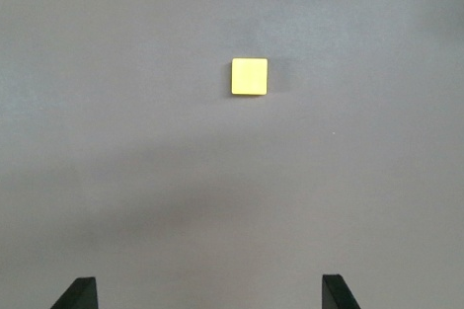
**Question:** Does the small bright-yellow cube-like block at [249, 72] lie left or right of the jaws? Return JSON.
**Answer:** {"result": "right"}

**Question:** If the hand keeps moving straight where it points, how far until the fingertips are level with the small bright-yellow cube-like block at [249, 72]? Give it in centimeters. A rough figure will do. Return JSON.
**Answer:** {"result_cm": 40}

